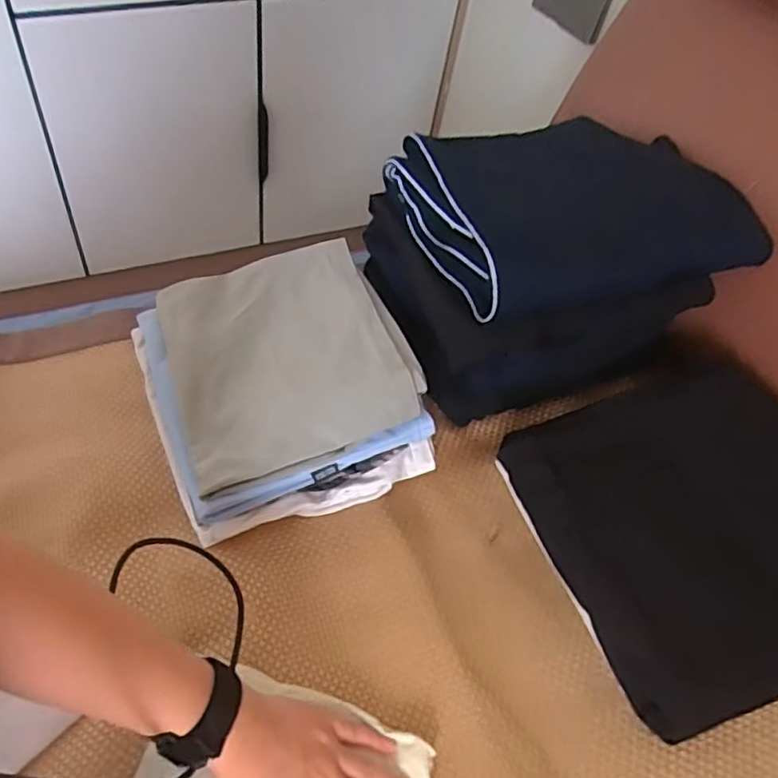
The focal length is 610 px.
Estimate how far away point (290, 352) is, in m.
0.587
